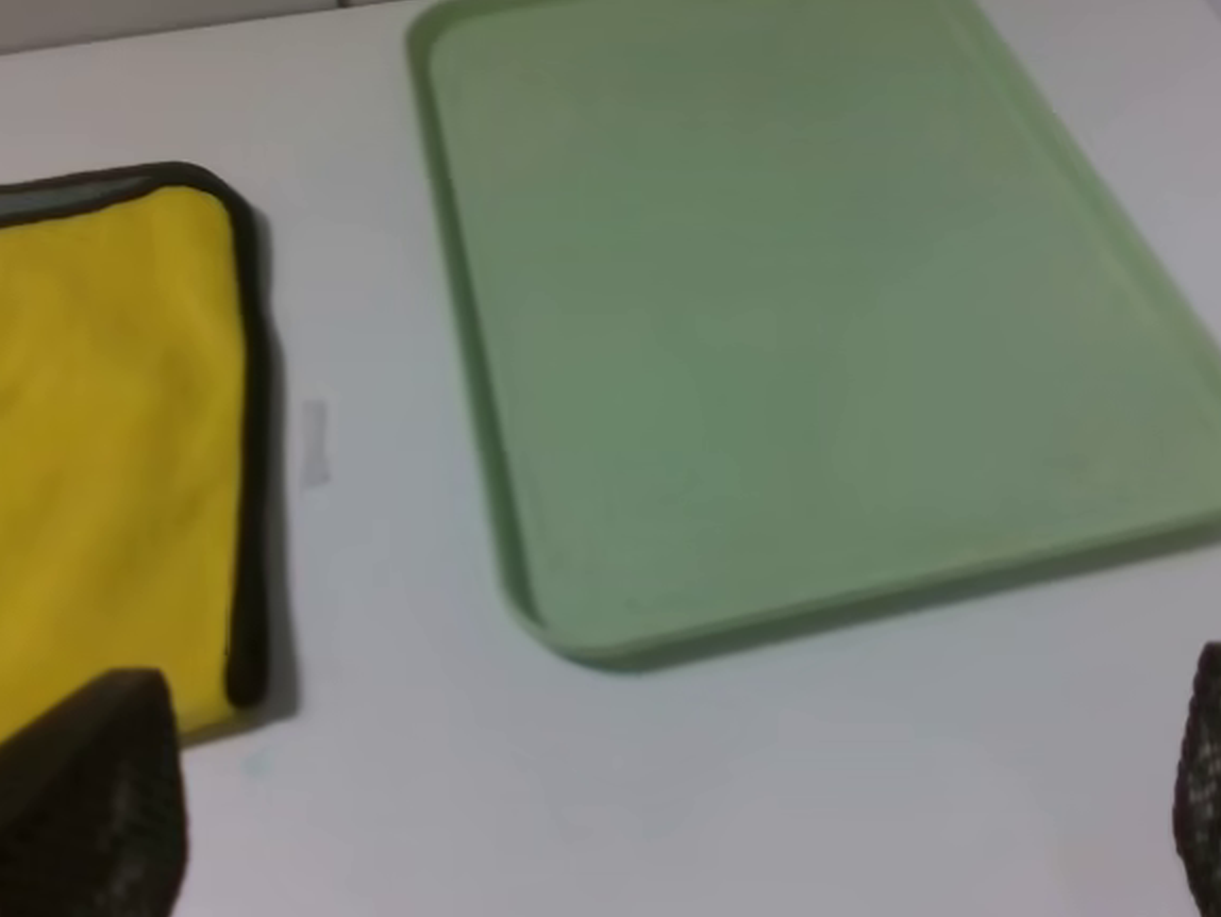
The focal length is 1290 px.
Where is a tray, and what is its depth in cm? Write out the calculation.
Position in the image: (822, 337)
Opposite edges: (467, 347), (1109, 193)
Size in the image = √((1109 − 467)² + (347 − 193)²) = 660 px
Real size ≈ 26.4 cm
Depth = focal length × real size ÷ size in the image = 1290 × 26.4 ÷ 660 = 51.6 cm
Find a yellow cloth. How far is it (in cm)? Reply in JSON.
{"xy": [98, 330], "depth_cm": 50.9}
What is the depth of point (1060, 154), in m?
0.545
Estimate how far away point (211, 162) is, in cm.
57.6
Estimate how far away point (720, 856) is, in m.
0.372
